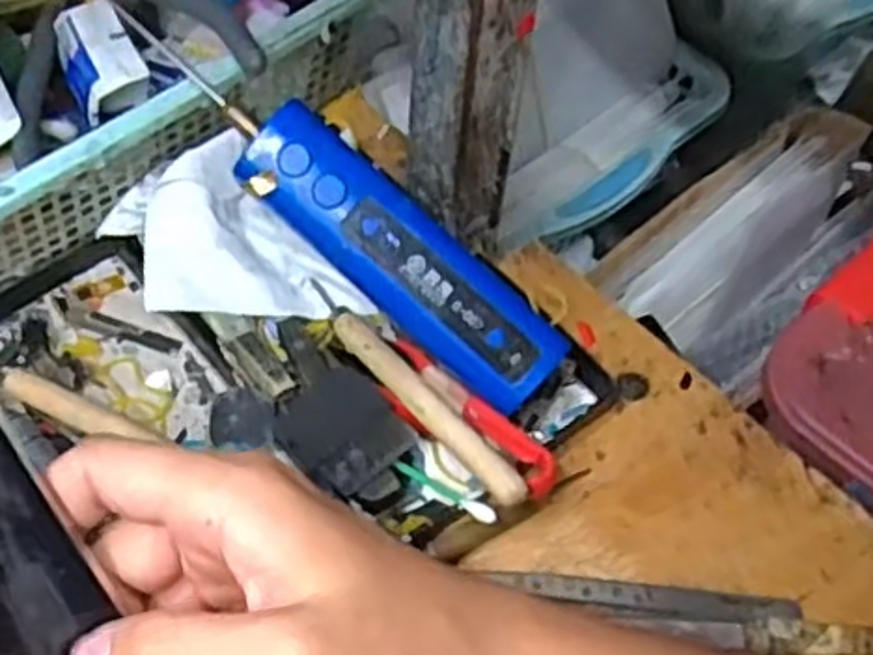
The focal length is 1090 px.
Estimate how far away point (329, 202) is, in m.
0.370
